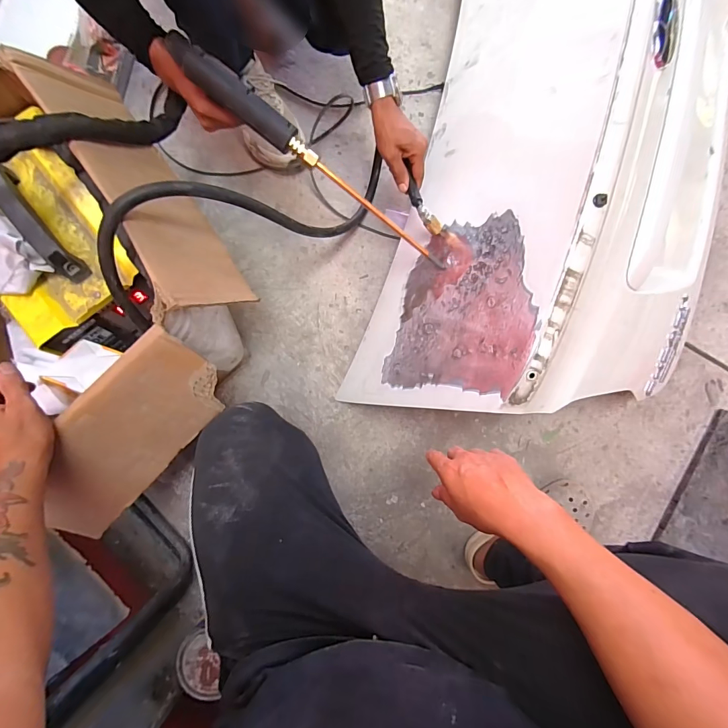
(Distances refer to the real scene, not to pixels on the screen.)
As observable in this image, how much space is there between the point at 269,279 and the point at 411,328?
0.317m

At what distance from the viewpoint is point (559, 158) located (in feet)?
1.665

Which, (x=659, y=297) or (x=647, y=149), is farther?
(x=659, y=297)

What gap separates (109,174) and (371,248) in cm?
44.7

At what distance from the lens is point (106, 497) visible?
1.661ft

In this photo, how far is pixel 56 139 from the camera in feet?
1.518

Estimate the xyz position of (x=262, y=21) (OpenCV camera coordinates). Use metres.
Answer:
(-0.195, -0.657, 0.721)

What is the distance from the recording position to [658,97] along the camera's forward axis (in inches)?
21.20

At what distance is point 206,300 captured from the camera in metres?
0.486

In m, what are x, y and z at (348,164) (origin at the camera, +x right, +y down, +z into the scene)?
(-0.032, -0.417, 0.786)

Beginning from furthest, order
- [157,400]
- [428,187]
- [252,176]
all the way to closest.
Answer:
[252,176] → [428,187] → [157,400]

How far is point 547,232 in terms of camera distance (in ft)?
1.642

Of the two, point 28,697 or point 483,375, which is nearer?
point 28,697

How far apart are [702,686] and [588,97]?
61.6cm

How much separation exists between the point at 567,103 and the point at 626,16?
4.34 inches

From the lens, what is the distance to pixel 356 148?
0.785 metres

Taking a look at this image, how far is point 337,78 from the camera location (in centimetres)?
80.3

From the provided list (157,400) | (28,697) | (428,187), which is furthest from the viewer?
(428,187)

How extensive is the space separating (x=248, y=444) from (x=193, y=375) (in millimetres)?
118

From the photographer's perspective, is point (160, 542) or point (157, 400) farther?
point (160, 542)

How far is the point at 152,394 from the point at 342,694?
1.256 ft

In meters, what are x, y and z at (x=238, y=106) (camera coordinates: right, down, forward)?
(-0.168, -0.344, 0.502)

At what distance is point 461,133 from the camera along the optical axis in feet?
2.083
